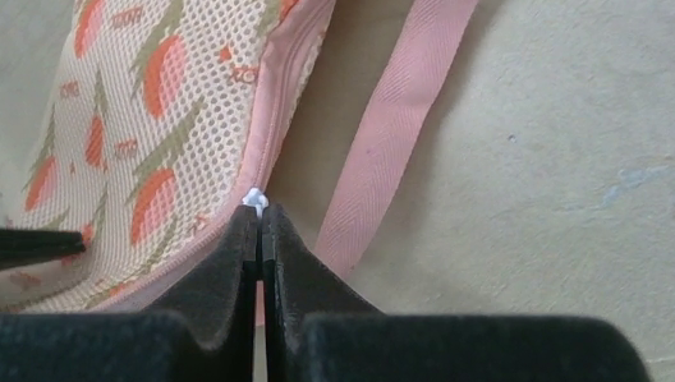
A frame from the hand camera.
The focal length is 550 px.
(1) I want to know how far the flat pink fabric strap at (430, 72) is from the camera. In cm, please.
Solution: It's roughly 20.1 cm from the lens.
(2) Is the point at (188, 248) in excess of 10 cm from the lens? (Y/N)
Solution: Y
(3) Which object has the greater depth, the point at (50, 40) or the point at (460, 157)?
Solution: The point at (50, 40) is the farther one.
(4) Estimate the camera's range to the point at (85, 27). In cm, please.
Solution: The camera is 24.0 cm from the point at (85, 27).
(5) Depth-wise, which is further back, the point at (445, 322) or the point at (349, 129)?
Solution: The point at (349, 129) is farther.
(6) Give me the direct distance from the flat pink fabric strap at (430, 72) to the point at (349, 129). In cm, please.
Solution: Best guess: 3.9 cm.
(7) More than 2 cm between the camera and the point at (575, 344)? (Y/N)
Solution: Y
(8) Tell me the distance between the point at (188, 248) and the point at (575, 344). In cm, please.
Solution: About 15.4 cm, straight-line.
